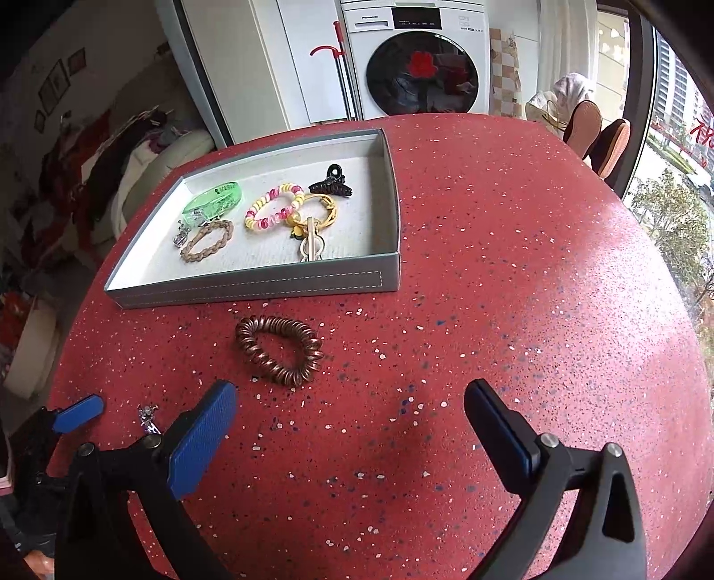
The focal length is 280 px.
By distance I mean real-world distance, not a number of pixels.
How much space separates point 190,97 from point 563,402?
5.266ft

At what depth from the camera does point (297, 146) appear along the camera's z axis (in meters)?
0.29

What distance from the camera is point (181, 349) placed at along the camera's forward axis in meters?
0.19

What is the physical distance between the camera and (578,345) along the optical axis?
134 mm

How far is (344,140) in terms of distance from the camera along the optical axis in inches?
11.05

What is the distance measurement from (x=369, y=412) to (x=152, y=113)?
1.46 meters

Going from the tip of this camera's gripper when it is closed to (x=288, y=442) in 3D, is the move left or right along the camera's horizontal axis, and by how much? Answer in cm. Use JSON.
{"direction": "left", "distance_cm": 3.6}

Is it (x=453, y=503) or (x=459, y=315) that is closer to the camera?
(x=453, y=503)

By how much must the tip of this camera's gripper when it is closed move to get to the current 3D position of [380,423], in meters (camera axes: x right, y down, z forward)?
(0.016, 0.027, 0.008)

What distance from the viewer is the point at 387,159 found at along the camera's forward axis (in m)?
0.24

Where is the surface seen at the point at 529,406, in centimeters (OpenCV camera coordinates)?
(10.2, 5.8, 12.4)

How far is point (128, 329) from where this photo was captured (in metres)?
0.21

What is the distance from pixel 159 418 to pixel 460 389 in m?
0.21

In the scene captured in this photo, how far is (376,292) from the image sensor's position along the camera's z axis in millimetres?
185

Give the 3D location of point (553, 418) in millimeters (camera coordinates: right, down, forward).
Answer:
(117, 65, 115)

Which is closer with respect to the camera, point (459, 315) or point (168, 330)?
point (459, 315)

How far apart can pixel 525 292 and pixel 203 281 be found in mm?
230

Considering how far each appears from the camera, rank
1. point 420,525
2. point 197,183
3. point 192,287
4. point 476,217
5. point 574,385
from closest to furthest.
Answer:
point 420,525, point 574,385, point 192,287, point 476,217, point 197,183

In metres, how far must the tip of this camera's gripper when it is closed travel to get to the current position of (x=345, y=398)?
0.03

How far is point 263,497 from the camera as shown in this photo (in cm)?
12.1

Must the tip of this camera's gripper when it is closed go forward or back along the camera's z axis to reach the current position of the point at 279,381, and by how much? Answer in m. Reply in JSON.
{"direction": "forward", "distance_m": 0.026}

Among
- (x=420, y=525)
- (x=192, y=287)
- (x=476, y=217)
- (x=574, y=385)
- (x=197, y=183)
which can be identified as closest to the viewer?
(x=420, y=525)

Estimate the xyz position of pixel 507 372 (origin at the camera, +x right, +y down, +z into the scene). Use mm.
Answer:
(92, 40, 138)

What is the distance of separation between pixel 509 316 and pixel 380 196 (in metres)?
0.16

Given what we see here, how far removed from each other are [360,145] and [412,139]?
8.6cm

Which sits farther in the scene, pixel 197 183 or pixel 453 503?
pixel 197 183

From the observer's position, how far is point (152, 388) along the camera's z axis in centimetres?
17.0
